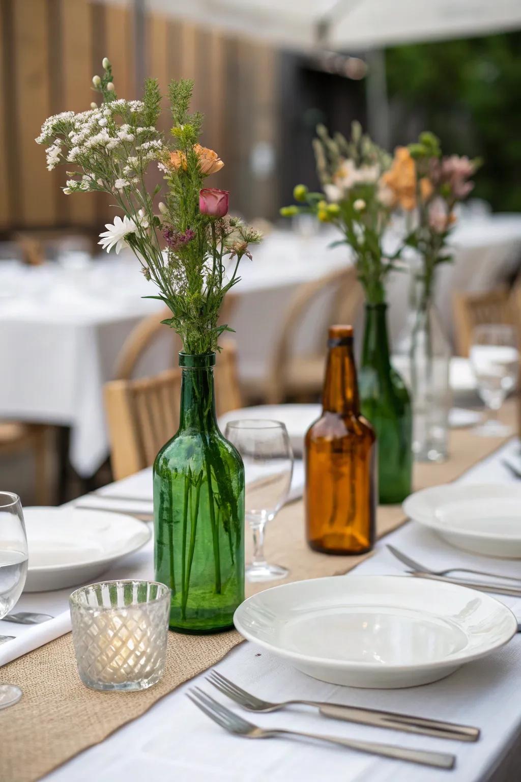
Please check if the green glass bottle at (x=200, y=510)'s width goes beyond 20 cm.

No

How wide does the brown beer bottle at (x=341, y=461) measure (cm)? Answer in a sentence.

The breadth of the brown beer bottle at (x=341, y=461) is about 7.9 cm.

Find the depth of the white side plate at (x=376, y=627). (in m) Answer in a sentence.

The camera sees the white side plate at (x=376, y=627) at a depth of 1.432 m.

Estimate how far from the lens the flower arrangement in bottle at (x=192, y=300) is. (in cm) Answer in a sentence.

The range from the camera to the flower arrangement in bottle at (x=192, y=300) is 140.1 cm.

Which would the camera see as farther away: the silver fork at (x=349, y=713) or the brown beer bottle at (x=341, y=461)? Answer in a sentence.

Looking at the silver fork at (x=349, y=713) and the brown beer bottle at (x=341, y=461), the one further back is the brown beer bottle.

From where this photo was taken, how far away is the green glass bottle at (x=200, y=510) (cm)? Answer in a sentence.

In camera coordinates, the green glass bottle at (x=200, y=510) has a depth of 145.5 cm.

